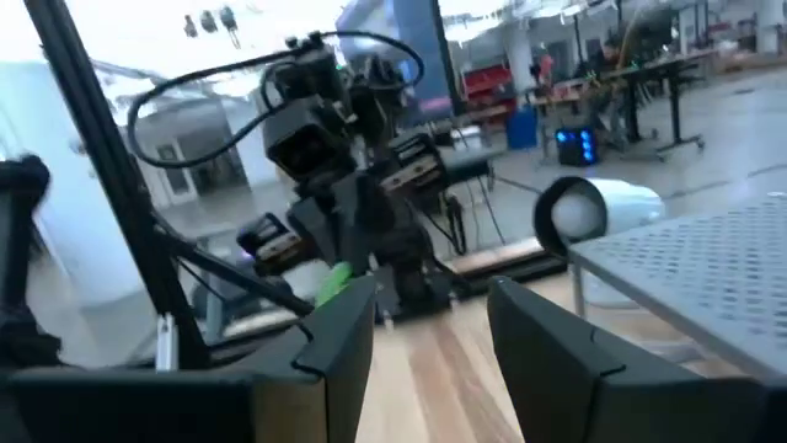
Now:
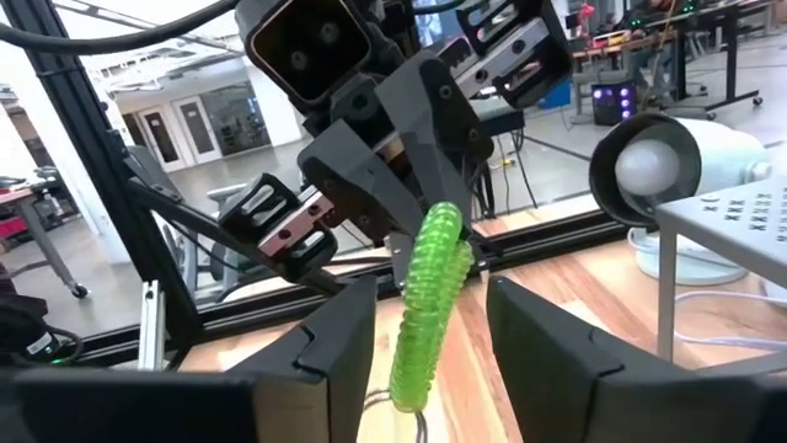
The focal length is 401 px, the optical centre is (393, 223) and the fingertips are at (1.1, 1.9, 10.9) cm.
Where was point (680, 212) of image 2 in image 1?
[581, 251]
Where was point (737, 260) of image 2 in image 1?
[616, 287]
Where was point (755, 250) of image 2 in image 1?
[621, 279]
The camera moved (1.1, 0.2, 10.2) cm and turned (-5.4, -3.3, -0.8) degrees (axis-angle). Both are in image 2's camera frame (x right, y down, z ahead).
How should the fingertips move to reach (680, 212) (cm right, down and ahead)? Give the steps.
In image 1: (581, 251)
Lens distortion: small
Corrected for the turn = (581, 251) rotated by (5.4, 3.3, 0.8) degrees = (609, 216)
Shift in x = 609 - 680 = -71 px
Pixels from centre = 609 - 393 = 216 px
Depth = (focal length * move right - pixels from centre * move ahead) / shift = (401 * 1.1 - 216 * 10.2) / (-71) = (441.1 - 2203.2) / (-71) = -1762.1 / (-71) = 24.8 cm
Right of the camera ≈ 17.9 cm
Down from the camera ≈ -0.7 cm
Offset = (right, down, depth) - fingertips = (17.9, -0.7, 24.8) - (1.1, 1.9, 10.9) = (16.8, -2.6, 13.9) cm
Between the fingers? no
